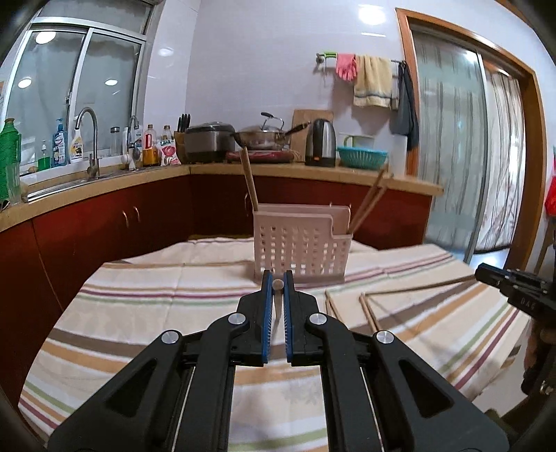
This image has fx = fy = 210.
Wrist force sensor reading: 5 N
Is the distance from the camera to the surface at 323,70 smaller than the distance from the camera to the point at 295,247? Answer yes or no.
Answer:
No
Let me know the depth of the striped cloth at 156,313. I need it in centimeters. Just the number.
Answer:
30.0
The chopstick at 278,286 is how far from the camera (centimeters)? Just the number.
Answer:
11.5
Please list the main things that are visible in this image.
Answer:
Cabinets, countertop, faucet, bottles, pots, hanging cloths, curtains, pale box, wooden sticks, striped surface, black legs
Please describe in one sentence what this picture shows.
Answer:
The picture shows a kitchen with dark red cabinets and a cluttered countertop, in front of which a pale panelled box with wooden sticks stands on a striped surface near black, jointed-looking equipment.
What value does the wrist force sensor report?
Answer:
The wrist force sensor reports 5 N.
